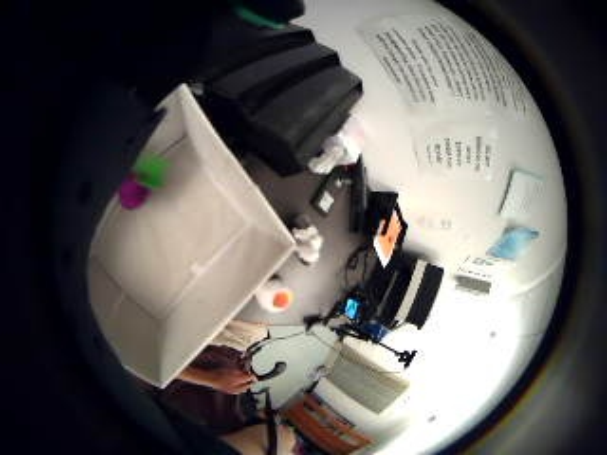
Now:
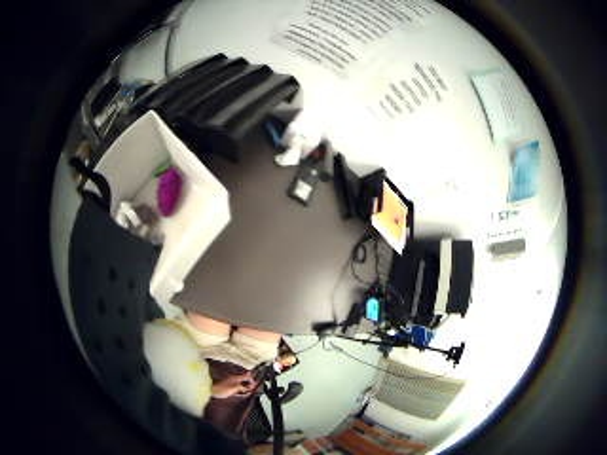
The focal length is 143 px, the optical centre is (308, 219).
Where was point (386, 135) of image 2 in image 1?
[415, 171]
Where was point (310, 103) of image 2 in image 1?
[365, 113]
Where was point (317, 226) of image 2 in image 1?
[328, 235]
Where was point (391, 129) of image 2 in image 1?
[422, 169]
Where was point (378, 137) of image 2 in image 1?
[407, 169]
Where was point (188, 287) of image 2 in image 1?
hidden
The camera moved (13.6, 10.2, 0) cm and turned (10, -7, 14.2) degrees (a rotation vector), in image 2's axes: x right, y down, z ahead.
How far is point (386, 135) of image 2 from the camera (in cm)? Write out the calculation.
Match in image 1: (415, 171)
Lens distortion: too large to triangulate
Depth by eye ≈ 45.6 cm
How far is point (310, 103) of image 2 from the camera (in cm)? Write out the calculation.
Match in image 1: (365, 113)
Lens distortion: too large to triangulate
Depth by eye ≈ 44.0 cm
